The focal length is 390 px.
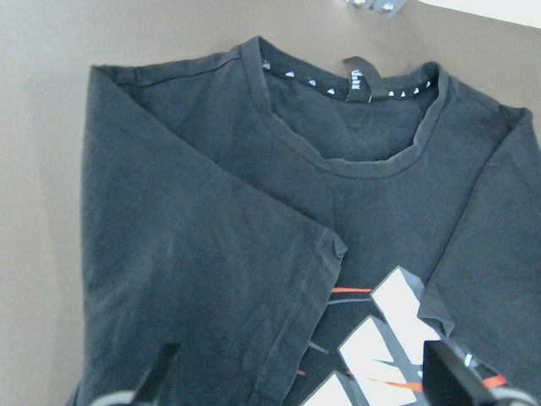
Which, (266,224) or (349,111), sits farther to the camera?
(349,111)

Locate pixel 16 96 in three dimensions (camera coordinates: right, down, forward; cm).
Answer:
(-16.3, -6.9, 25.1)

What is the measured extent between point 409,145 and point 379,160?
37 mm

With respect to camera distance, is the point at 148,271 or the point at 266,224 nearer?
the point at 148,271

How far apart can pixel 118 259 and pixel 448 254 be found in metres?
0.268

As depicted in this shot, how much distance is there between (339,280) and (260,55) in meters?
0.189

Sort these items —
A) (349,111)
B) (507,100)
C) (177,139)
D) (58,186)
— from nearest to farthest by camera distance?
(58,186) → (177,139) → (349,111) → (507,100)

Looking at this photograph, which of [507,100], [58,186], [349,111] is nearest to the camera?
[58,186]

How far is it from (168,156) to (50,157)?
0.073m

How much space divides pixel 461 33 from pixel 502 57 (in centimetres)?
5.8

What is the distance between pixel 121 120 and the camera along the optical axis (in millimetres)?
267

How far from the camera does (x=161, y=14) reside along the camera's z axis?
304 millimetres

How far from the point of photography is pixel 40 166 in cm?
24.3

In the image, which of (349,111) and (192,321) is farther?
(349,111)

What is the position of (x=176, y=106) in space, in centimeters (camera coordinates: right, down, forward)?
(-7.0, -7.2, 29.0)

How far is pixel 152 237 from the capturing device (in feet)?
0.839

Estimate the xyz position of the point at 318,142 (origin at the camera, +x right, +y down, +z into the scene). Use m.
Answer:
(0.040, -0.053, 0.329)

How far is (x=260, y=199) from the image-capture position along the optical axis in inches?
11.66

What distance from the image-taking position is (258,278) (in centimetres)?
27.6

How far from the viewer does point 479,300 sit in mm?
334

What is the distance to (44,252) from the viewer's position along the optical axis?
0.232 meters

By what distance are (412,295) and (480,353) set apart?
68 millimetres

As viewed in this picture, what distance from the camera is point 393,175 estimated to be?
341 mm
